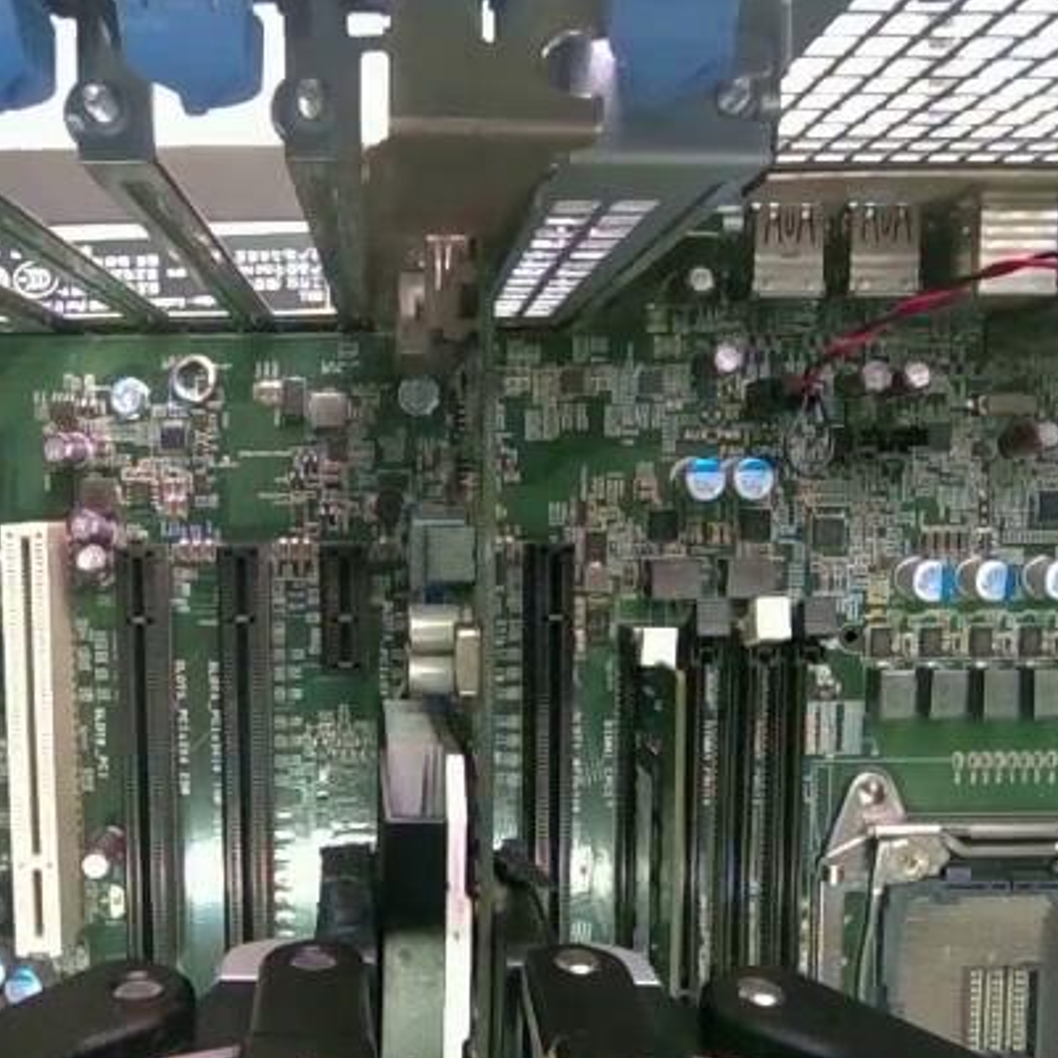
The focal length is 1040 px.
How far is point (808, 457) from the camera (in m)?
0.209
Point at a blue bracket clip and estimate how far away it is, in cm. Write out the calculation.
Pixel: (183, 1)
Edge pixels: (117, 14), (251, 5)
Size in the image = √((251 - 117)² + (14 - 5)²) = 134 px
Actual size ≈ 1.1 cm
Depth = focal length × actual size / size in the image = 1040 × 1.1 / 134 = 8.5 cm
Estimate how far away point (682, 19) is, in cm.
8.8
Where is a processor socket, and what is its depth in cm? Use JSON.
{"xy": [998, 930], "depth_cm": 21.4}
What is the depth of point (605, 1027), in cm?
9.0
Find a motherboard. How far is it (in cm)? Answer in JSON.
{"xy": [331, 478], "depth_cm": 21.2}
